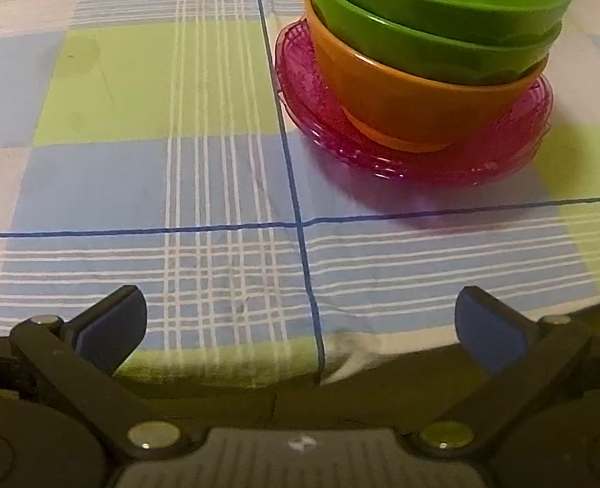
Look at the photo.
### Which would the camera see as farther away: the orange bowl near (x=415, y=98) or the surface at (x=384, y=267)?
The surface at (x=384, y=267)

### depth from camera for the checked tablecloth near (x=99, y=94)
No need to be exact.
34 cm

### Tell me the distance from the camera to the surface at (x=114, y=161). No need to be exact.
31 cm

### Check if the surface at (x=283, y=252) is closer to camera than the surface at (x=151, y=73).
Yes

### Tell me the distance from the camera to the surface at (x=449, y=282). No need to be exact.
27 cm

### Where along the depth axis is the surface at (x=362, y=335), counting from the camera? No need to be exact.
26 cm

### what depth is the surface at (x=177, y=320) at
No need to be exact.
25 cm

